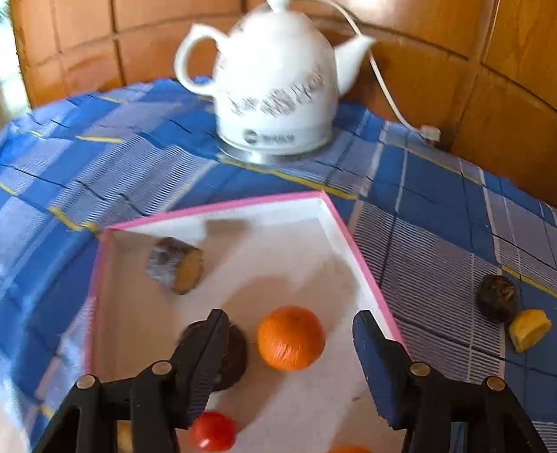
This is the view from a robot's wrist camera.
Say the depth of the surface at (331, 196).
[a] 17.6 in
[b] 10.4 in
b
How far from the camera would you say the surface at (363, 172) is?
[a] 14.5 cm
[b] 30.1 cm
b
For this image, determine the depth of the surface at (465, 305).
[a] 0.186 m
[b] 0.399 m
a
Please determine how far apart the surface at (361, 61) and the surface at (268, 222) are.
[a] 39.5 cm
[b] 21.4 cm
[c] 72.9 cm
b
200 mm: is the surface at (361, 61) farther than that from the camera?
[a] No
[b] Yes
b
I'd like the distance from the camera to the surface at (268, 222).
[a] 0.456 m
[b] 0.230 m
b
